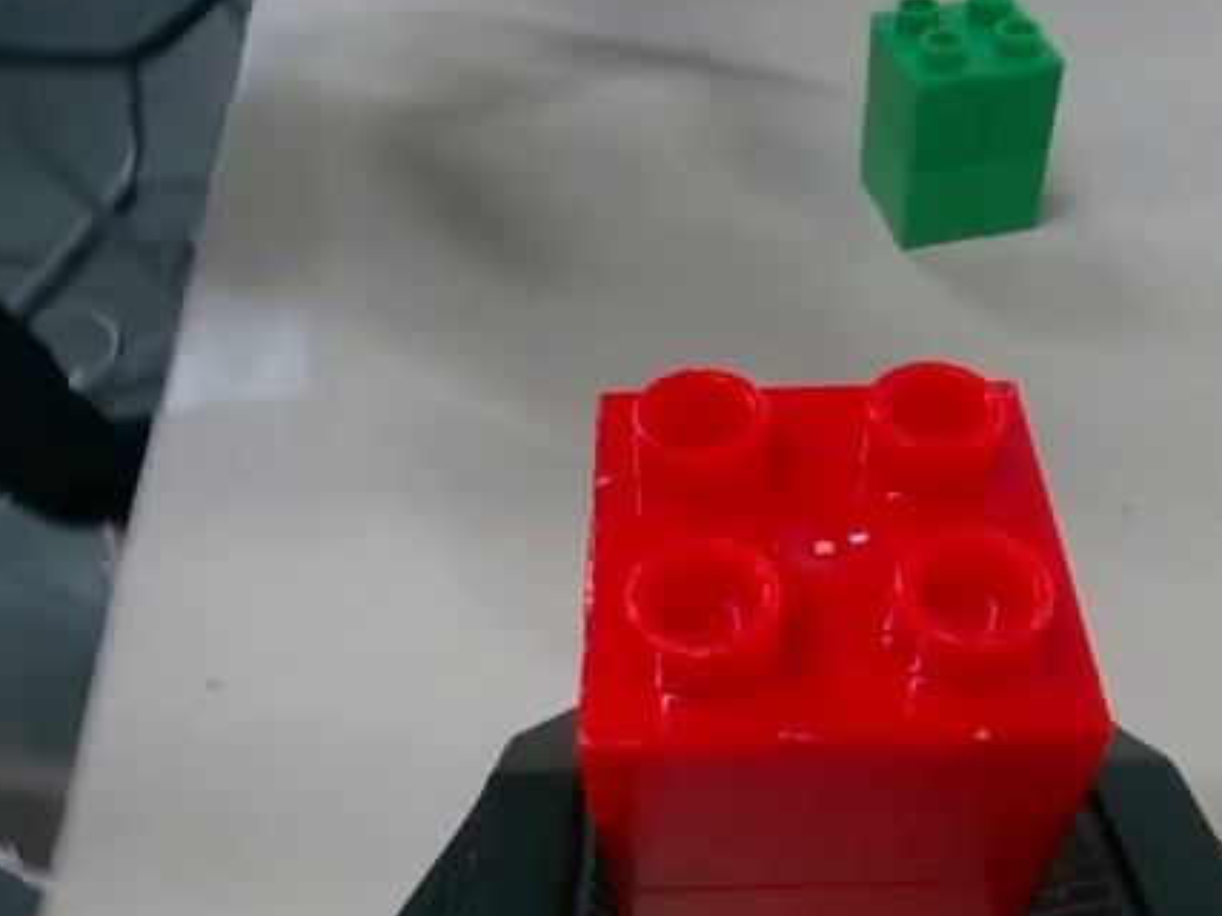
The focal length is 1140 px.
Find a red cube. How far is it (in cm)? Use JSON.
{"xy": [839, 651], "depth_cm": 6.9}
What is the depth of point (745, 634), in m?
0.07
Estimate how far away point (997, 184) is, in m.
0.23
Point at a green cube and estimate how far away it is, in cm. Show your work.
Pixel: (960, 115)
Edge pixels: (864, 109), (1055, 123)
Size in pixels = √((1055 - 864)² + (123 - 109)²) = 192 px
True size ≈ 3.9 cm
Depth = focal length × true size / size in pixels = 1140 × 3.9 / 192 = 23.2 cm
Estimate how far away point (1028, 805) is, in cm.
7.1
